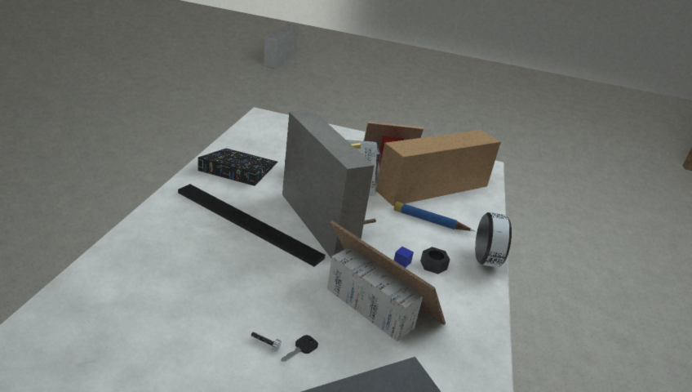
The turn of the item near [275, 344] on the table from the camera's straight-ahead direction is 69°.
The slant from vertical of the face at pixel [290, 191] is 0°.
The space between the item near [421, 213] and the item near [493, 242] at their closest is 1.4 inches.
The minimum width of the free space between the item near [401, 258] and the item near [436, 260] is 0.6 inches.
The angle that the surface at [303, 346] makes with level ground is 2°.
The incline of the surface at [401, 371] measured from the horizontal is 0°.
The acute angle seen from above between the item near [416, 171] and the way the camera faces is 55°.
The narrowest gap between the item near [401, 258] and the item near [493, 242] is 4.2 inches.
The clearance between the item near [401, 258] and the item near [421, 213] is 4.9 inches.
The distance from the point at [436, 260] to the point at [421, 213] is 5.7 inches.
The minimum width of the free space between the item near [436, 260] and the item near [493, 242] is 2.0 inches.
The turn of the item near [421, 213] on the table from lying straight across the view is 22°.
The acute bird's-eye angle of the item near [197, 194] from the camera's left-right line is 34°.
